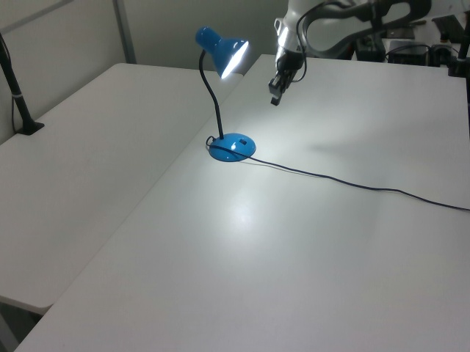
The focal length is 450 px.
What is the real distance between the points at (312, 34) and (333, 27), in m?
0.046
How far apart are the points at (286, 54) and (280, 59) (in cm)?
1.8
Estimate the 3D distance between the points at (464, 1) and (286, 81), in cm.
45.2
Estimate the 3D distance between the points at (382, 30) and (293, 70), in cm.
28.1
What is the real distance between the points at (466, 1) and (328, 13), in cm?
25.4
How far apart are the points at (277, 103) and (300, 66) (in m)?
0.136
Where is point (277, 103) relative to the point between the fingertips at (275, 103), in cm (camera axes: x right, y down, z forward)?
0.5, 0.4, -1.2
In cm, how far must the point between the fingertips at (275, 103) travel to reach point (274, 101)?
1.7
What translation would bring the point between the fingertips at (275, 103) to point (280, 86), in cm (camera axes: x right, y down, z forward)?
1.0, -3.3, -5.9
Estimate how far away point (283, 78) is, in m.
1.151
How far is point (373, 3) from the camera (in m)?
0.878
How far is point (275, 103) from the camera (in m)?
1.226
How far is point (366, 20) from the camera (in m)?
0.888
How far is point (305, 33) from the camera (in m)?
0.953
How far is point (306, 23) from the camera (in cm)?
95.2
